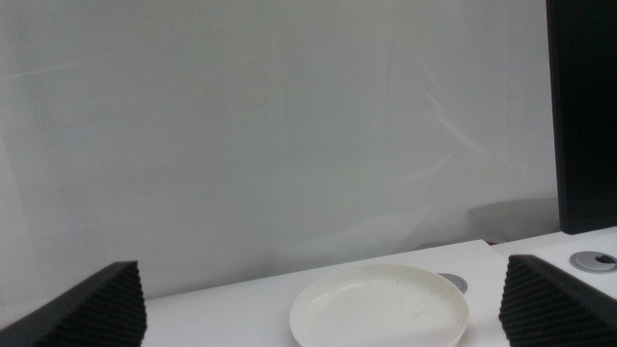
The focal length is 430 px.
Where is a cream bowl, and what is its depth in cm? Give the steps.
Position in the image: (380, 310)
Edge pixels: (292, 305), (468, 305)
Size in pixels = 468 - 292 = 176 px
True size ≈ 19.0 cm
Depth = focal length * true size / size in pixels = 430 * 19.0 / 176 = 46.4 cm
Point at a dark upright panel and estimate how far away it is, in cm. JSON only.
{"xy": [583, 115], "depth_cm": 41.4}
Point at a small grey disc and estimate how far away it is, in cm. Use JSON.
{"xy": [593, 259], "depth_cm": 55.9}
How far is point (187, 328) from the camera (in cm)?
51.2
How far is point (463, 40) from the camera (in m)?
0.611
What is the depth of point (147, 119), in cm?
54.9
